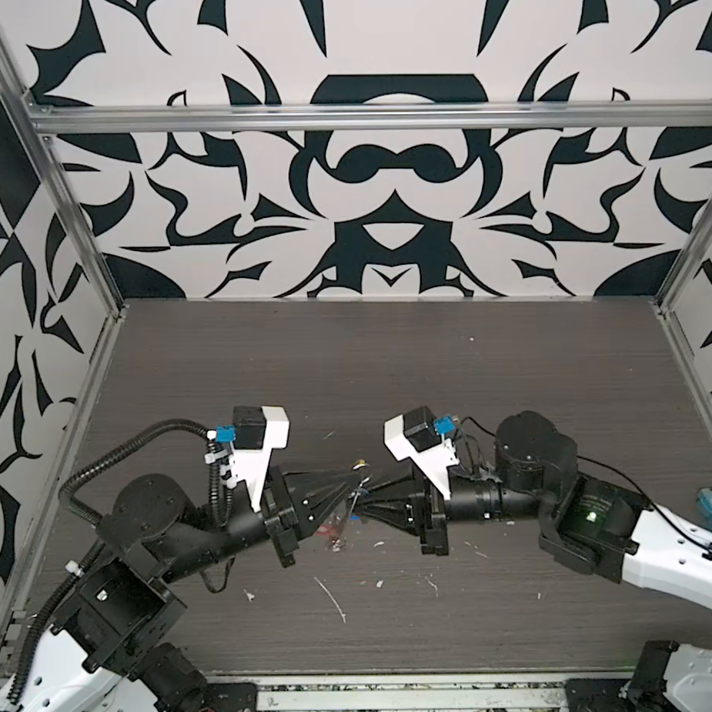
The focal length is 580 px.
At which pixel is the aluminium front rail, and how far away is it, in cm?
(498, 711), 76.6 cm
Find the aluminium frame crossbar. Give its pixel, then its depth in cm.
(35, 115), 92.7 cm
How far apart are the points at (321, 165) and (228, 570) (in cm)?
71.3
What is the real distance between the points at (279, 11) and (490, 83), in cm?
33.9
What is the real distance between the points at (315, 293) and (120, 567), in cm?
81.2
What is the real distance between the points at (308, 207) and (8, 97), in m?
0.50
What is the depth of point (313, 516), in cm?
56.6
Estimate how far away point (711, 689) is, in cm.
58.9
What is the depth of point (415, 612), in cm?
84.2
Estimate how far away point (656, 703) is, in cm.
65.4
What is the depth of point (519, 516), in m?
0.57
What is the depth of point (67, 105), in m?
0.94
